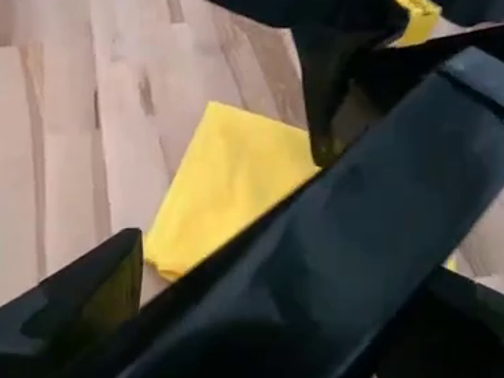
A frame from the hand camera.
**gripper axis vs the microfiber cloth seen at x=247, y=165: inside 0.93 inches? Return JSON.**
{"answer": false}

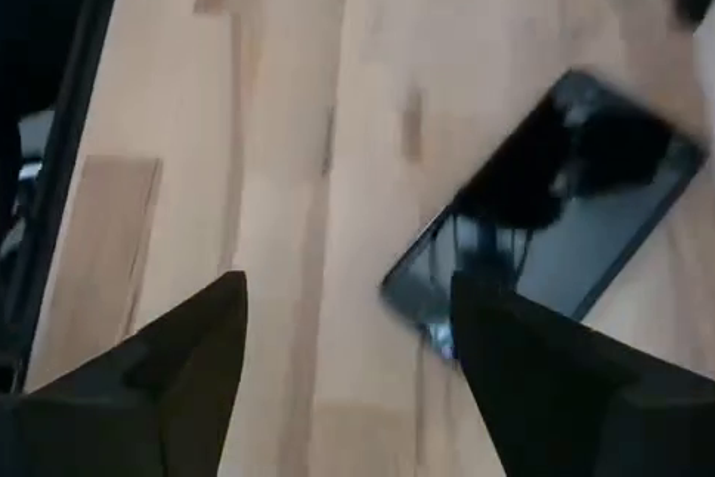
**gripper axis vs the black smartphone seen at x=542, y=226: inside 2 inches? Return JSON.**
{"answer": false}

